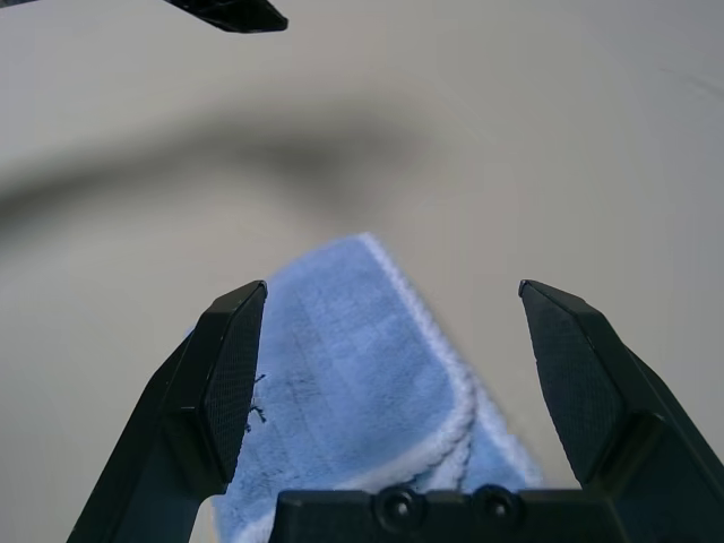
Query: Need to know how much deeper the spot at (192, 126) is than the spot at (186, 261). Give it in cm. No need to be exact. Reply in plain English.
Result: 7 cm farther.
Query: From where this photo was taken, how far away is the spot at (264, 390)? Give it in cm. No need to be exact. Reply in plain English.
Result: 25 cm from the camera.
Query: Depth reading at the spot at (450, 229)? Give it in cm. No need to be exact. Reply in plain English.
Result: The spot at (450, 229) sits about 30 cm away.
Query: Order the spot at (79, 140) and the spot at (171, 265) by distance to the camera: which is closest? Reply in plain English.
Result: the spot at (171, 265)
